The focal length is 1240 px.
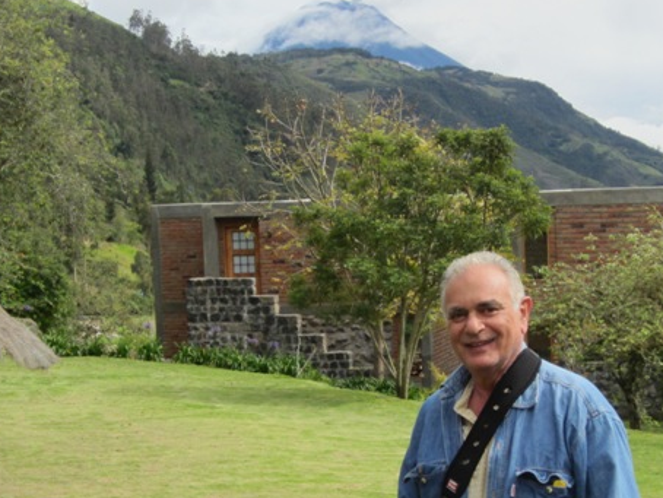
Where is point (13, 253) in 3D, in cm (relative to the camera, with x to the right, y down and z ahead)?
(-682, 10, 2689)

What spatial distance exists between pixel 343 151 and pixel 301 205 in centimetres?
174

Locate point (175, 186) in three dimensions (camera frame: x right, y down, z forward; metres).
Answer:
(-8.91, -3.59, 71.65)

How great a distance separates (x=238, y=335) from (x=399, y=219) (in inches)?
264

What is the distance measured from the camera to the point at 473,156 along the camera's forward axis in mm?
18712

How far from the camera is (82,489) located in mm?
10957

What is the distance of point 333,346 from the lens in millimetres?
24463

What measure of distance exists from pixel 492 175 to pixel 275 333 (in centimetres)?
694

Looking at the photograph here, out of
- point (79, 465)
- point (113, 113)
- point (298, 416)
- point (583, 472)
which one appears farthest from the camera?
point (113, 113)

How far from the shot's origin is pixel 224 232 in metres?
25.6

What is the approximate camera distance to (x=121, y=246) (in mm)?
59082

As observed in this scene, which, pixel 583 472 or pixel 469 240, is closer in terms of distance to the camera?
pixel 583 472

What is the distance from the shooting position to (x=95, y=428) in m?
14.6

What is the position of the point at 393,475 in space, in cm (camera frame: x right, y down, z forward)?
(62, 225, 1225)

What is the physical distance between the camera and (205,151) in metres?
78.1

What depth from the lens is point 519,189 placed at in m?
18.7

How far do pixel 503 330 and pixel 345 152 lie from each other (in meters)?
17.5

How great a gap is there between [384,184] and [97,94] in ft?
183

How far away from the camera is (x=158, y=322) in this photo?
25.6m

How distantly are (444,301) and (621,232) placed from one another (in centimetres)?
2021

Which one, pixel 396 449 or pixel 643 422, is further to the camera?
pixel 643 422

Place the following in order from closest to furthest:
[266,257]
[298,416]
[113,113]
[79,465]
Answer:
[79,465], [298,416], [266,257], [113,113]

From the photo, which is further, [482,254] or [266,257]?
[266,257]
